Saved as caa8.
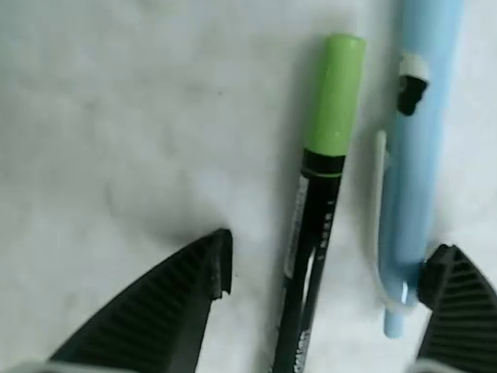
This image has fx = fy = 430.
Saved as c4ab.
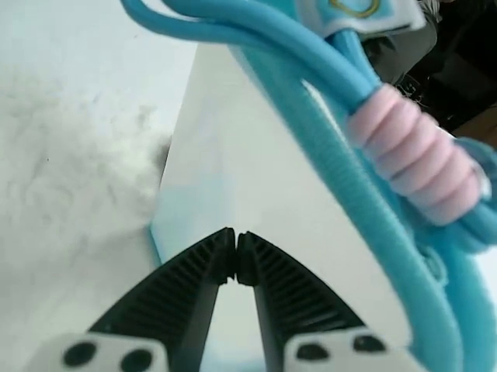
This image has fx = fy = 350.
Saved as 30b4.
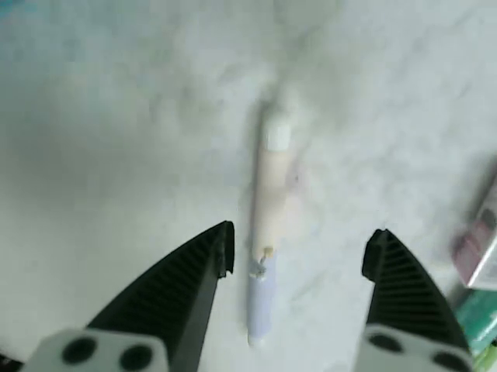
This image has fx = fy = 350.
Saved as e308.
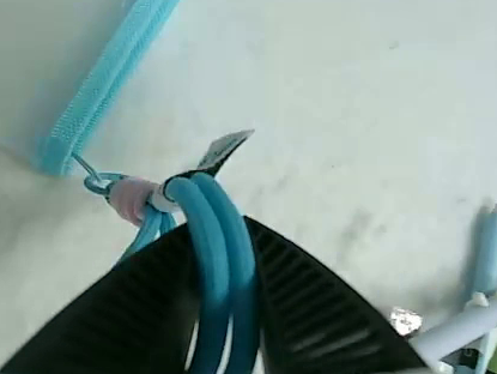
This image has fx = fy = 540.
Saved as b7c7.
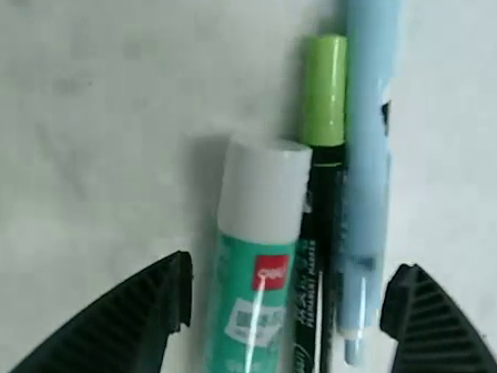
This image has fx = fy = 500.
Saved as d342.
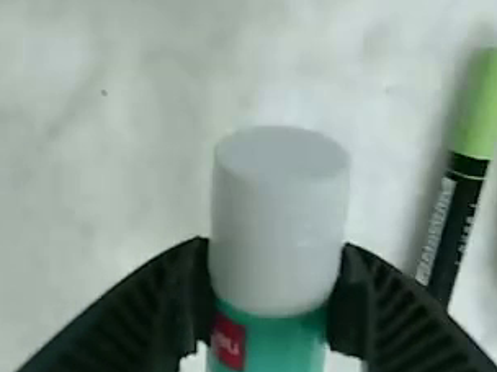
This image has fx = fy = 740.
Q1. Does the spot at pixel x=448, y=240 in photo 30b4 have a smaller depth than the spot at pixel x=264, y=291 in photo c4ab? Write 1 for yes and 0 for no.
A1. 0

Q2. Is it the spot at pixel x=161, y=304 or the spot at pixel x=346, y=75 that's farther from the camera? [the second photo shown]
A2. The spot at pixel x=346, y=75.

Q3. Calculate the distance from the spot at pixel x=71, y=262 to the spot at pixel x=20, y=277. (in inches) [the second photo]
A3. Approx. 1 inch.

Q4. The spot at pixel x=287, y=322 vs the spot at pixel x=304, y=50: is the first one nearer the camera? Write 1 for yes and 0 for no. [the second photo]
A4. 1

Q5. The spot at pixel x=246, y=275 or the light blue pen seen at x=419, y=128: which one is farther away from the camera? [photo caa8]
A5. The spot at pixel x=246, y=275.

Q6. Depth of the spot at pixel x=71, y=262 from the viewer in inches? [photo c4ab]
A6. Approx. 9 inches.

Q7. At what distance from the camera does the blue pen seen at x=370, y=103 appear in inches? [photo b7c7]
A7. Approx. 5 inches.

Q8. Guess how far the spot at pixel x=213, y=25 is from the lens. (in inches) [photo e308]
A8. Approx. 10 inches.

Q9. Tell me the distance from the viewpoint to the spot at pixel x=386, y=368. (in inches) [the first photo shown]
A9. Approx. 6 inches.

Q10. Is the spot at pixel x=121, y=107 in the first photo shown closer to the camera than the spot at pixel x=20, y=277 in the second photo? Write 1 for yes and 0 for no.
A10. 1

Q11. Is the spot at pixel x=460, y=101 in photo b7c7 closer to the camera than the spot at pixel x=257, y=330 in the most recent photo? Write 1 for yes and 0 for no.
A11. 0

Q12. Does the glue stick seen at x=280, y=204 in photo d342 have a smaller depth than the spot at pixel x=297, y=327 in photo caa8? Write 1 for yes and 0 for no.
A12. 1

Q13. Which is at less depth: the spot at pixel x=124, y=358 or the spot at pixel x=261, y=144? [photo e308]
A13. The spot at pixel x=124, y=358.

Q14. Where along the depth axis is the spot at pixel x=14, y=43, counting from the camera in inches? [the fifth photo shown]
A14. Approx. 5 inches.

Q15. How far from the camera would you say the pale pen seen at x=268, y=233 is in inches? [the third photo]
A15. Approx. 7 inches.

